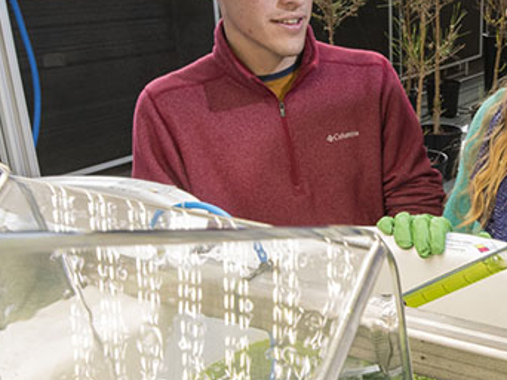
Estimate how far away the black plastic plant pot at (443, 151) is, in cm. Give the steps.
Edges: (445, 122), (444, 180)
Physical size ~ 29.2 cm
Size in pixels = sqrt((445 - 444)**2 + (180 - 122)**2) = 58 px
Focal length ~ 670 px
Depth = focal length * physical size / size in pixels = 670 * 29.2 / 58 = 337.3 cm
